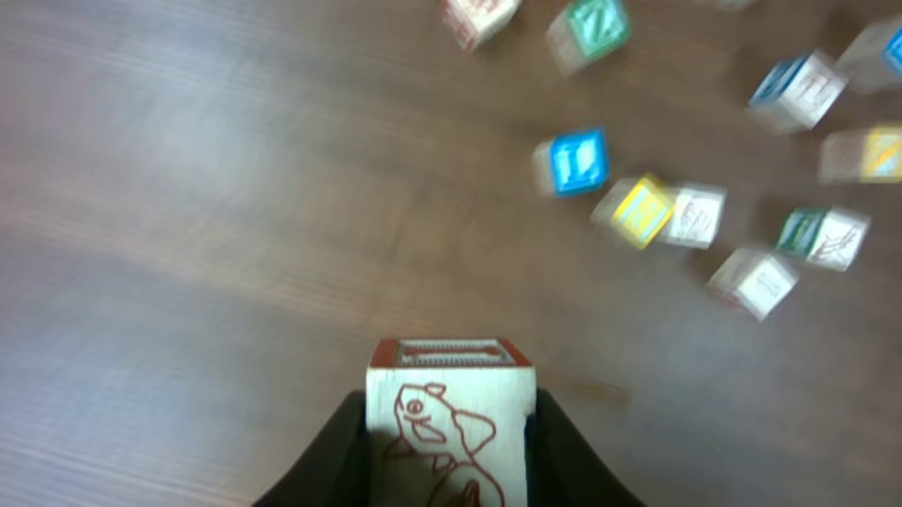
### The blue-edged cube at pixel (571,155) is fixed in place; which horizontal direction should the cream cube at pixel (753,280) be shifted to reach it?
Left.

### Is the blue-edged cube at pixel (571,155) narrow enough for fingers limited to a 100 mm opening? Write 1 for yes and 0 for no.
1

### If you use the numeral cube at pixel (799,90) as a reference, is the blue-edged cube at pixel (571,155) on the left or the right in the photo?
Left.

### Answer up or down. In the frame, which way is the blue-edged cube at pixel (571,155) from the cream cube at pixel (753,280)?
Up.

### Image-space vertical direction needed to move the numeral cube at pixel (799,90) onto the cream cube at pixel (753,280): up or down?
Down.

